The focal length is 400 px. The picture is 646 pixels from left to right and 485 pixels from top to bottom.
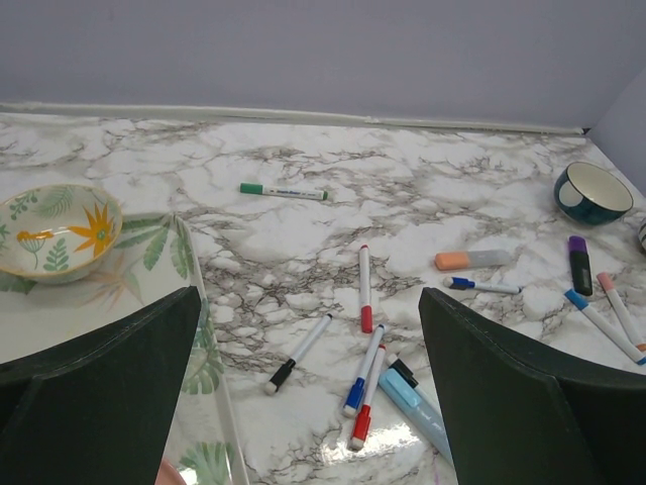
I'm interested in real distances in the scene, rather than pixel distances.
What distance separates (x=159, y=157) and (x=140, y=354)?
0.52 m

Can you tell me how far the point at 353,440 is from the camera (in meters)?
0.37

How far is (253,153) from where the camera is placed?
1.980 feet

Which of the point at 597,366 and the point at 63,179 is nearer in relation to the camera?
the point at 597,366

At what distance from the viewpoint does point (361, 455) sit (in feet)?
1.22

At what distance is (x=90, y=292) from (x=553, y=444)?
1.467ft

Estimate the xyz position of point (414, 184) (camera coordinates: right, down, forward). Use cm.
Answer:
(14.3, -10.1, 63.8)

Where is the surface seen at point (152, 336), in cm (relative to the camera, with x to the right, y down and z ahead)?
(-4.9, 2.5, 11.1)

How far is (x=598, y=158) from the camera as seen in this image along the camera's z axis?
0.82 metres

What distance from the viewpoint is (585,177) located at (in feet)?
2.12

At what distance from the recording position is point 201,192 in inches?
20.94

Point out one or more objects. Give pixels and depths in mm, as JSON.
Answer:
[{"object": "floral bowl", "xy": [55, 230], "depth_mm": 432}, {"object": "light blue highlighter", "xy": [419, 403], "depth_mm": 399}, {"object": "purple marker", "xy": [579, 265], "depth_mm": 582}, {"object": "red cap", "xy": [365, 319], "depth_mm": 455}, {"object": "black cap", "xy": [280, 376], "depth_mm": 390}, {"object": "blue cap", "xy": [352, 394], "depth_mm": 394}]

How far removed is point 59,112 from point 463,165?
0.65 metres

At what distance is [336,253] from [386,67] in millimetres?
366

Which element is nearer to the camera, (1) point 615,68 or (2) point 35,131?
(2) point 35,131

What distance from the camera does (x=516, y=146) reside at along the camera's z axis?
78.1cm

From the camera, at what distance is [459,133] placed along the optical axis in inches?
30.02

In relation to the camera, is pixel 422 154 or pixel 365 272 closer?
pixel 365 272
